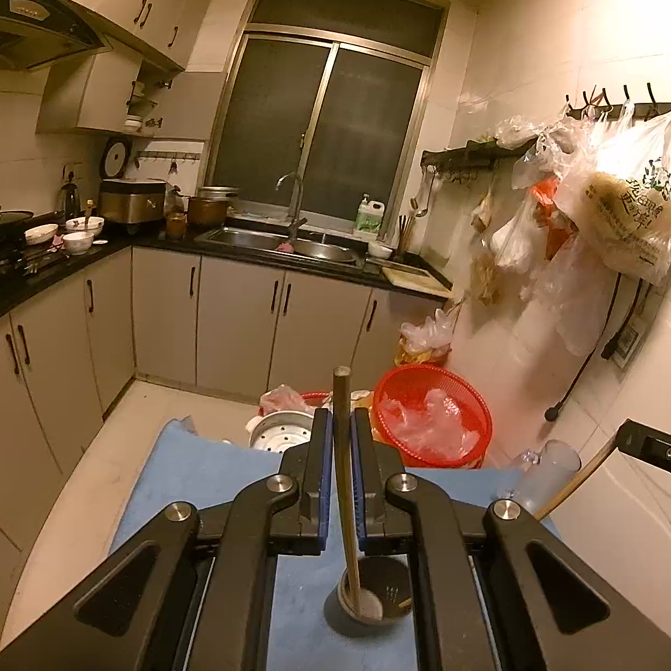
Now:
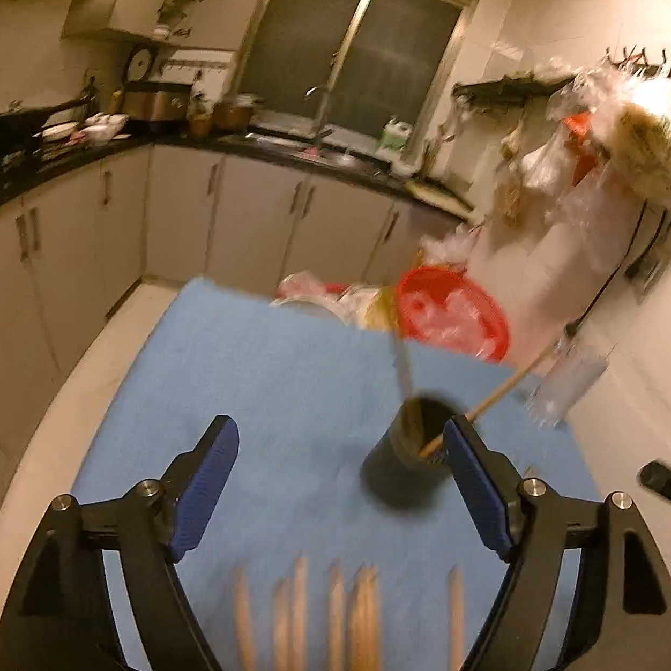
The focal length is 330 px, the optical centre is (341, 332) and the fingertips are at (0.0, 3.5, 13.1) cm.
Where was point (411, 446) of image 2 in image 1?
[354, 603]
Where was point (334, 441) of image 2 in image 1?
[301, 581]
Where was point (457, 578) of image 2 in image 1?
out of view
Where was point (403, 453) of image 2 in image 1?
[349, 608]
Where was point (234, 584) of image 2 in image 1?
out of view
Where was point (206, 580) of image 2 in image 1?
out of view
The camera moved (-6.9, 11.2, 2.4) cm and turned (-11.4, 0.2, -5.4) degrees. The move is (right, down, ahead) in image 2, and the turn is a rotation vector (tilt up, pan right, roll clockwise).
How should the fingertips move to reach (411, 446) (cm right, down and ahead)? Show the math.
Match in image 1: (354, 603)
Lens distortion: too large to triangulate
Depth: about 25.1 cm
Right of the camera: about 5.6 cm
Down from the camera: about 9.2 cm
Offset = (right, down, depth) - fingertips = (5.6, 9.2, 25.1) - (0.0, 3.5, 13.1) = (5.6, 5.7, 12.0) cm
If I closed now, would that point be between the fingertips? no
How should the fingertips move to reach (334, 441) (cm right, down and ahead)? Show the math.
Match in image 1: (301, 581)
Lens distortion: too large to triangulate
Depth: about 34.1 cm
Right of the camera: about -0.8 cm
Down from the camera: about 11.7 cm
Offset = (right, down, depth) - fingertips = (-0.8, 11.7, 34.1) - (0.0, 3.5, 13.1) = (-0.8, 8.2, 21.0) cm
If I closed now, would that point be between the fingertips? no
